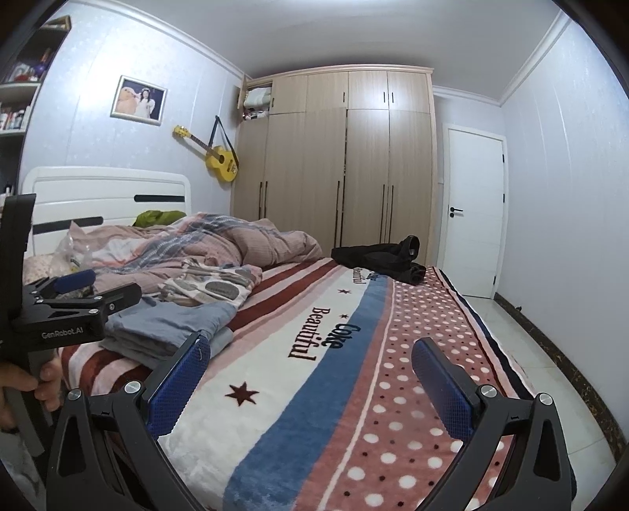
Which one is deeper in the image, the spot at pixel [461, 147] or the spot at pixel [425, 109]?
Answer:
The spot at pixel [461, 147].
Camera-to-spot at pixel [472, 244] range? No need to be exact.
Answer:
2.4 m.
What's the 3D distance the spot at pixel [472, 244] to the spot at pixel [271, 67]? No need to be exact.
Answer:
3.2 m.
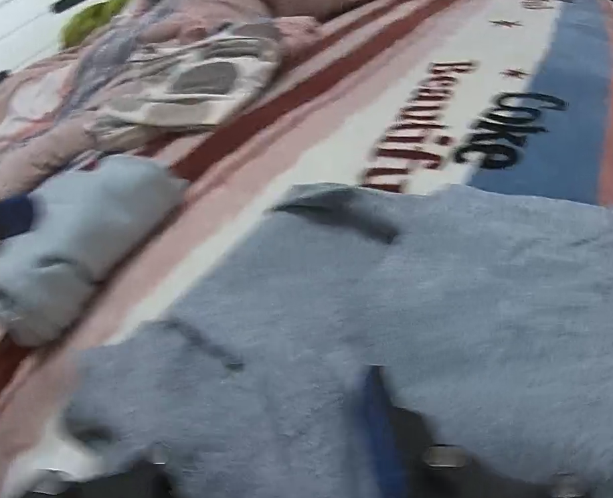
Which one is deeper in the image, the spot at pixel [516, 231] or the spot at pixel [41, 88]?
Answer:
The spot at pixel [41, 88].
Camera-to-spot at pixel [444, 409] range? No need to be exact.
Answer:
0.1 m.
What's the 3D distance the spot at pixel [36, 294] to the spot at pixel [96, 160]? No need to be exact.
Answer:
0.4 m.
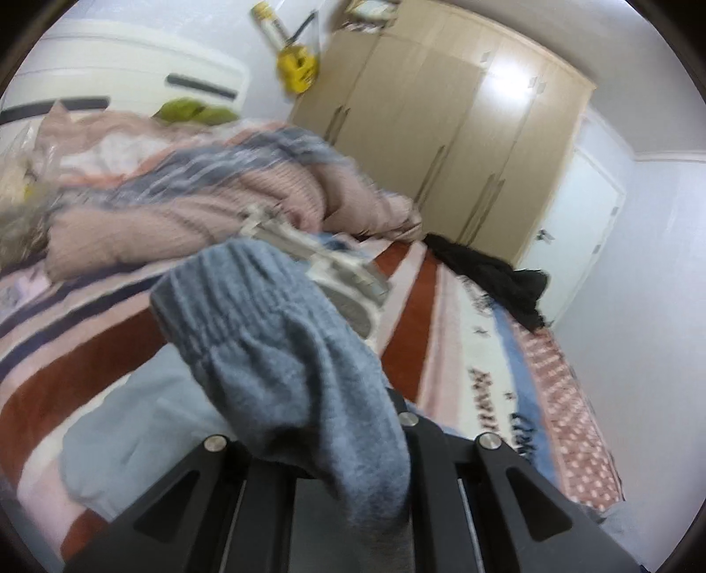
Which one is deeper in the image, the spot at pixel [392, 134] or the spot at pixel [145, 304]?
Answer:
The spot at pixel [392, 134].
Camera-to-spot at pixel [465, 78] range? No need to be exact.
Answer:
1.4 m.
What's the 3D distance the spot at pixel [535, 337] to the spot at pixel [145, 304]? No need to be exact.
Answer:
1.1 m.
